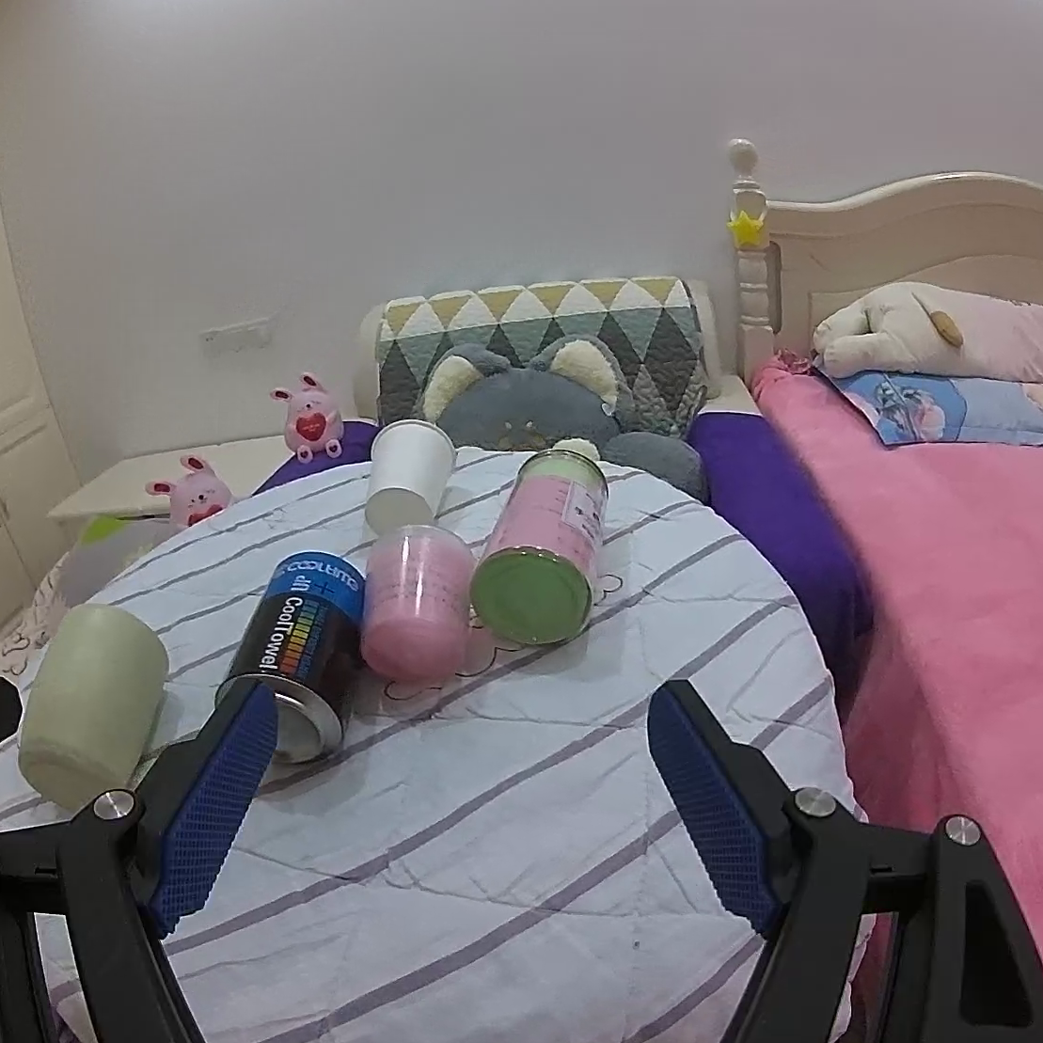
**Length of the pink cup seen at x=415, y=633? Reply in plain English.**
Around 0.088 m long.

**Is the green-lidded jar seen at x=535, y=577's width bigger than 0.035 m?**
Yes.

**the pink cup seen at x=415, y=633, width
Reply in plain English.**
About 0.055 m across.

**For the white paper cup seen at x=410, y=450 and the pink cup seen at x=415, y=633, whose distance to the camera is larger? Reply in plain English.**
The white paper cup sits farther back.

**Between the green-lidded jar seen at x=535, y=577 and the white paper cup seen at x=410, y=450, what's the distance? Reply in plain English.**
Close to 0.198 m.

